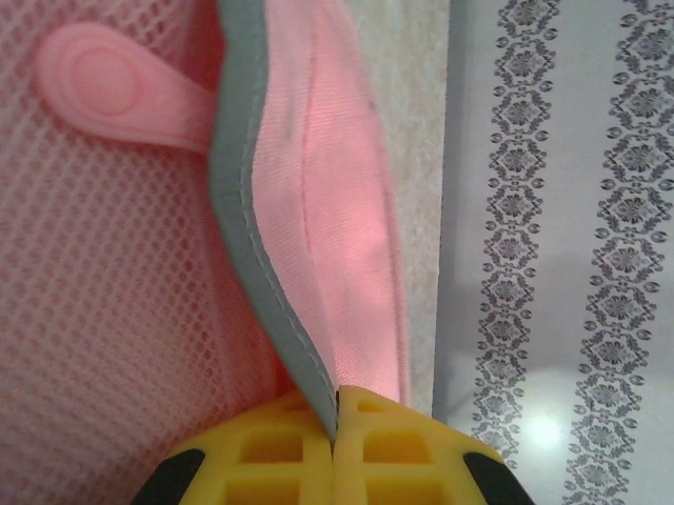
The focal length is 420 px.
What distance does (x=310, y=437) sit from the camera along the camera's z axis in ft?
0.228

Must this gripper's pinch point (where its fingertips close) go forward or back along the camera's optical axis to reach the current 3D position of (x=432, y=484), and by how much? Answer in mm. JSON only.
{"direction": "back", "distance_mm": 34}

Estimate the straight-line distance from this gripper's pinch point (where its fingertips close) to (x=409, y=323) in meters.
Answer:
0.408

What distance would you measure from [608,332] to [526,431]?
0.190m

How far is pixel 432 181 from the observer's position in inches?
19.72

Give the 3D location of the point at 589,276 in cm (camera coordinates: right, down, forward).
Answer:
(32.7, 2.5, 51.8)

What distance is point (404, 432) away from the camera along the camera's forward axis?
7.2cm

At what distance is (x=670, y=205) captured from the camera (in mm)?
460

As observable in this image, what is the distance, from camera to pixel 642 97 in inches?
18.02

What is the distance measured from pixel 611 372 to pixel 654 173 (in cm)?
25.0

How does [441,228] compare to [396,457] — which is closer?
[396,457]

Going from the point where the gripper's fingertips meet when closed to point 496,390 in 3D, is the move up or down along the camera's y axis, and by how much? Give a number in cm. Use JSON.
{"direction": "down", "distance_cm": 16.6}

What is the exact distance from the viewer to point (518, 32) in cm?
51.7

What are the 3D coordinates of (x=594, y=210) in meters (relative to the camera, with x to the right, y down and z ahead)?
(0.324, -0.055, 0.503)

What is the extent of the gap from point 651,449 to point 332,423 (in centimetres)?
63.1

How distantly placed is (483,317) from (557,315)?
0.097m

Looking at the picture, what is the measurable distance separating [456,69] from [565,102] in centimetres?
14.7

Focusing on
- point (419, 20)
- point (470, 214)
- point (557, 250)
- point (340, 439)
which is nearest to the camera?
point (340, 439)

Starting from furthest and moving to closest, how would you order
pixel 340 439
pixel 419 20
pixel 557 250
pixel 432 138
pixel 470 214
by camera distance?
pixel 470 214 → pixel 557 250 → pixel 432 138 → pixel 419 20 → pixel 340 439

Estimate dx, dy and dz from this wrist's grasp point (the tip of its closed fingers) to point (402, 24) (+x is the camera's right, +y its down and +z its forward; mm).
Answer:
(70, -259, 306)

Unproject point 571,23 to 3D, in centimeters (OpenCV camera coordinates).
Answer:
(28.6, -27.5, 48.5)

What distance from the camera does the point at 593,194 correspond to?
500 millimetres

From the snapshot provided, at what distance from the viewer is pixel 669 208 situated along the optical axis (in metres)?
0.461

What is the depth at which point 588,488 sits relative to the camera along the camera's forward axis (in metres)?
0.560

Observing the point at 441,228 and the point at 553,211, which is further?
the point at 441,228

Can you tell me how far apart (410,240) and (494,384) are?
29.7 centimetres

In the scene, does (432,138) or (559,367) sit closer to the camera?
(432,138)
